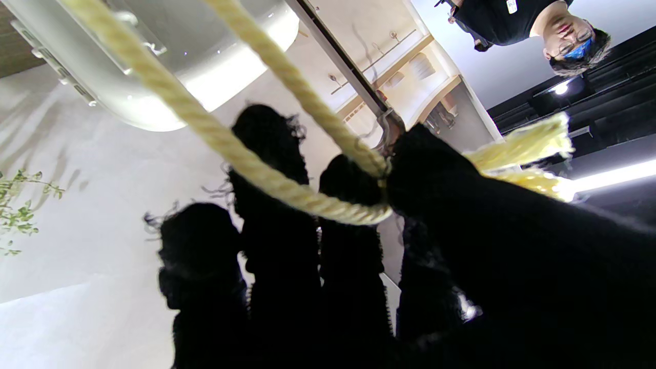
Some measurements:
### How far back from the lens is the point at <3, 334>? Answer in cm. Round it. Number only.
34

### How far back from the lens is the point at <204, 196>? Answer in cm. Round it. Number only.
49

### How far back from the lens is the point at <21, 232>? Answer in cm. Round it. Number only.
39

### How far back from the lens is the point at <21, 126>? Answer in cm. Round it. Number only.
42

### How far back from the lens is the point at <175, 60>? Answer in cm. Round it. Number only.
20

